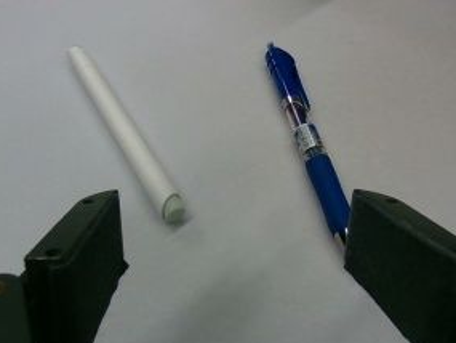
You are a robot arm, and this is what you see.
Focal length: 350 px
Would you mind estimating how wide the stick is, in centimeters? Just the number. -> 1.4
